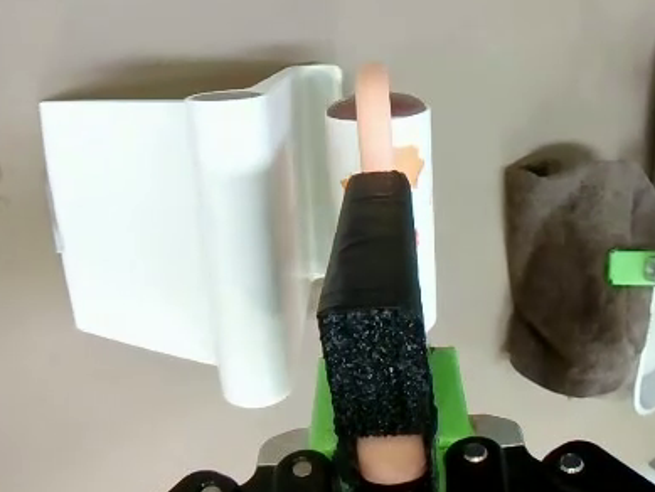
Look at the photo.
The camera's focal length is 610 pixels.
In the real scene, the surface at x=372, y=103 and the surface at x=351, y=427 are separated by 3.9 inches, point to point.
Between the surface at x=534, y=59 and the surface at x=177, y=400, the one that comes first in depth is the surface at x=177, y=400.
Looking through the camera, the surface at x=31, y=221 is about 9.4 inches away.
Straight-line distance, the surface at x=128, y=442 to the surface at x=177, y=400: 1.4 inches.
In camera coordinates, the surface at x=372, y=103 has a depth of 6.9 inches.
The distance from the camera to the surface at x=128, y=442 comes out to 11.5 inches.
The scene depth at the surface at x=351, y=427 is 4.4 inches.
